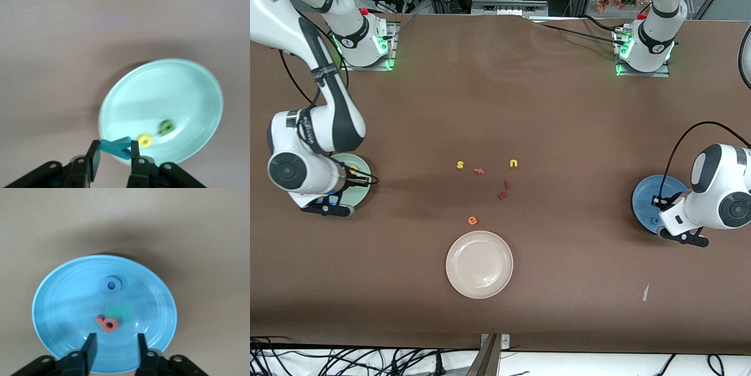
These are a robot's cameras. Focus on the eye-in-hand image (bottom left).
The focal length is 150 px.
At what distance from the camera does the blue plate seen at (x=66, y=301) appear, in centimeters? The blue plate seen at (x=66, y=301) sits about 21.5 cm away.
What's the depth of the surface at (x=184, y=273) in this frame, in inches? I'd estimate 8.1 in.
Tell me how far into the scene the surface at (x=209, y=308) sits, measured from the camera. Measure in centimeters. 23.0 cm from the camera.
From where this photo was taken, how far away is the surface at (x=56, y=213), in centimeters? Close to 17.6 cm.
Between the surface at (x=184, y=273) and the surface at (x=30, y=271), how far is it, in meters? It comes to 0.209 m.
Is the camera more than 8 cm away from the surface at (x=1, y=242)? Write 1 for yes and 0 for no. 1
